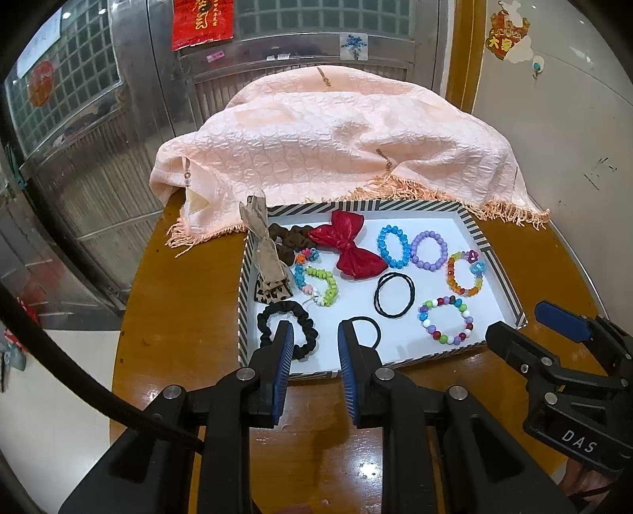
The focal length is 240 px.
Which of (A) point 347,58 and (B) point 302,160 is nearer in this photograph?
(B) point 302,160

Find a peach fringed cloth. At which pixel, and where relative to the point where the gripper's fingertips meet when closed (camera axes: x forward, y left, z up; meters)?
(336, 146), offset (0.233, -0.032, 0.229)

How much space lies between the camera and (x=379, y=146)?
1.301 ft

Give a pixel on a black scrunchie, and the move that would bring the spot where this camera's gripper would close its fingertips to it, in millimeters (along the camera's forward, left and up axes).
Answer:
[307, 325], offset (122, 10, -29)

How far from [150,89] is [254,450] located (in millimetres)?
814

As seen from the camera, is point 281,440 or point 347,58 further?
point 347,58

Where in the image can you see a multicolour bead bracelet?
[446,321]

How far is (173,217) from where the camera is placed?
0.388 metres

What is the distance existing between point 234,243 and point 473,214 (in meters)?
0.420

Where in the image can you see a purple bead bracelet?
[429,250]

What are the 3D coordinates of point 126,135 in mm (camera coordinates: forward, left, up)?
(499, 592, 407)

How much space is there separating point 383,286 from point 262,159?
275 millimetres

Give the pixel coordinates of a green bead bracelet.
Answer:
(318,283)

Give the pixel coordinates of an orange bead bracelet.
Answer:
(465, 273)

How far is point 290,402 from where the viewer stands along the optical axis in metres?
0.211

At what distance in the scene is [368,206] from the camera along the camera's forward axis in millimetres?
342

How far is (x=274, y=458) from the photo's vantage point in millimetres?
175

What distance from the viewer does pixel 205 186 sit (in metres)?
0.336

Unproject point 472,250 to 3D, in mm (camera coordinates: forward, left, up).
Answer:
(296, -222, 22)

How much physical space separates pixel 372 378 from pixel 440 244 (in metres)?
0.308

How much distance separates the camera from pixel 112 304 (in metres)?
1.099

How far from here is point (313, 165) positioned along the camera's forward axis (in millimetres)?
399

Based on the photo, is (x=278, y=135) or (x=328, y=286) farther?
(x=278, y=135)
